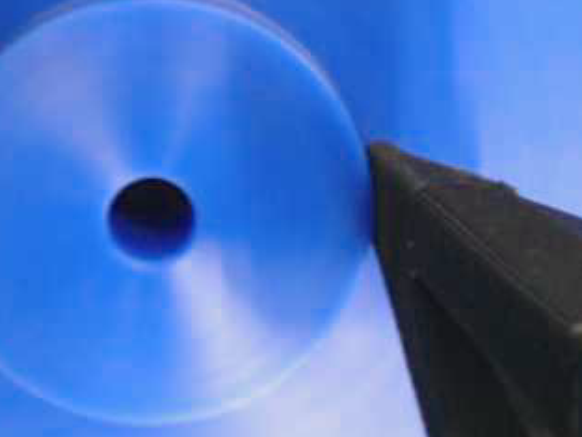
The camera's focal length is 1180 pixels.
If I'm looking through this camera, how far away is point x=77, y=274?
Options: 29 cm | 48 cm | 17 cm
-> 17 cm
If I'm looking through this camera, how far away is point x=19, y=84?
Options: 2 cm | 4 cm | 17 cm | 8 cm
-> 17 cm
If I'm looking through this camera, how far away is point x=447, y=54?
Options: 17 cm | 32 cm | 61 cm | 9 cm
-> 17 cm
